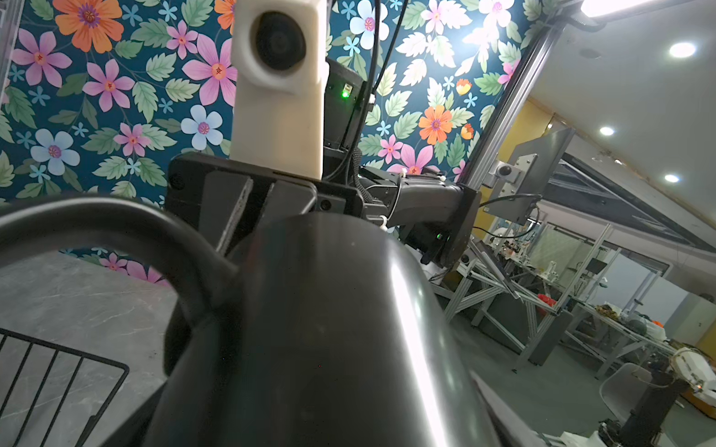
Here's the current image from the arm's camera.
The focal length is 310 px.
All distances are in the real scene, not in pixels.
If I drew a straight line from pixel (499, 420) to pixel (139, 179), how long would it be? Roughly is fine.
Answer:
approximately 78 centimeters
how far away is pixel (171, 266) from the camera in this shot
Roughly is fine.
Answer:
approximately 6 centimeters
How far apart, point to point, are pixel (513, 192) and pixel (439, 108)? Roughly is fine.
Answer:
approximately 27 centimeters
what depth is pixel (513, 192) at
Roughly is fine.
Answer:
approximately 80 centimeters
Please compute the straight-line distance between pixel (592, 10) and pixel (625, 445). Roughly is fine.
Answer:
approximately 96 centimeters
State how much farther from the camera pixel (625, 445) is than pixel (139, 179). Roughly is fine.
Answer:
approximately 23 centimeters
